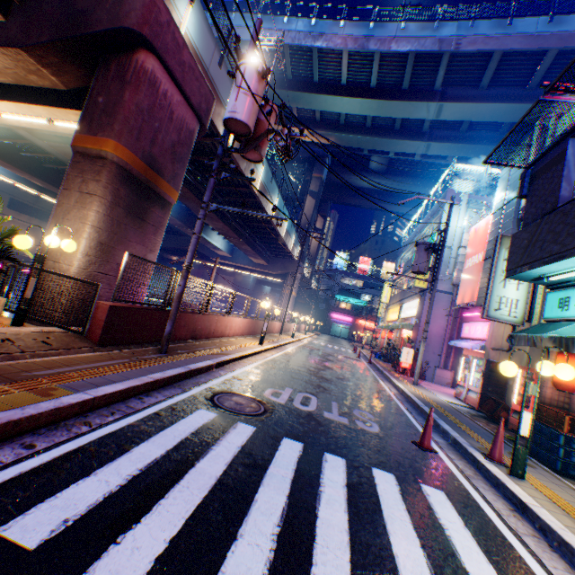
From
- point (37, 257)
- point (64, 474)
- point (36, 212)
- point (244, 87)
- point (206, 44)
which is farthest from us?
point (36, 212)

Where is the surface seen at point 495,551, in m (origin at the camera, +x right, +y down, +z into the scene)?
(2.34, 2.96, 3.23)

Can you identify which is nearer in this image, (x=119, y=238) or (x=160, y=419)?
(x=160, y=419)

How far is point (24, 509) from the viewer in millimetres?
2252

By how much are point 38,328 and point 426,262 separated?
598 inches

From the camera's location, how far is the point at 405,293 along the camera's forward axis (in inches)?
988

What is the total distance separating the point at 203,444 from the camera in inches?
154

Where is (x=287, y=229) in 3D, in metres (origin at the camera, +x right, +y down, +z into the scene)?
(-0.05, -6.13, 30.39)

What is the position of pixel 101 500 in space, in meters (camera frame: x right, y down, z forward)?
(-1.64, 1.88, 2.53)

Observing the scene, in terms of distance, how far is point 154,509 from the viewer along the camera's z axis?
2580 millimetres

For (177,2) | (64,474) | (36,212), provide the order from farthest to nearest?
(36,212)
(177,2)
(64,474)

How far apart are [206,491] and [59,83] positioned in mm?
12122

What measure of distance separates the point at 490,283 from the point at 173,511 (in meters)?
12.5

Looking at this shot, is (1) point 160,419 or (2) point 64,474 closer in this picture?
(2) point 64,474

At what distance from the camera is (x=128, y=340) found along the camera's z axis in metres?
7.31

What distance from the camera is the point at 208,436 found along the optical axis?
165 inches

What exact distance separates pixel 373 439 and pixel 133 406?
4.48 meters

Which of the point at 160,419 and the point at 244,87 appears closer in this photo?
the point at 160,419

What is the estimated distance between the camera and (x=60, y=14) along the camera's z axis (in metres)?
7.77

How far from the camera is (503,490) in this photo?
468cm

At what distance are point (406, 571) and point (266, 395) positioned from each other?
15.0ft

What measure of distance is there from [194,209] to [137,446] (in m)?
20.8

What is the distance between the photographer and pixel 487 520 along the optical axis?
383cm
